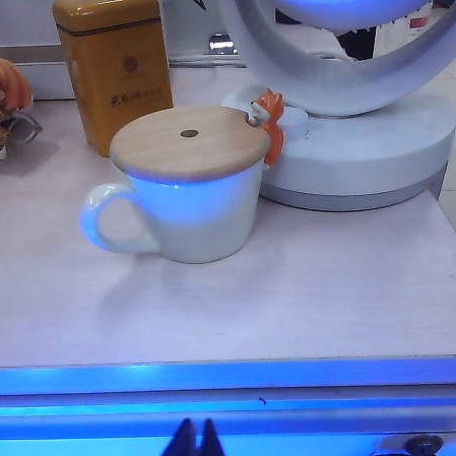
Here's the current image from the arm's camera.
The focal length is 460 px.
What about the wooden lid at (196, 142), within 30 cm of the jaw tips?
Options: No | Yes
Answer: Yes
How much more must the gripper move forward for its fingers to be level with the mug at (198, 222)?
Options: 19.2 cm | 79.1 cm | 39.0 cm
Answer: 19.2 cm
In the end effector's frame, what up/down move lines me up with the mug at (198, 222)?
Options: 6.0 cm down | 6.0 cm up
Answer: 6.0 cm down
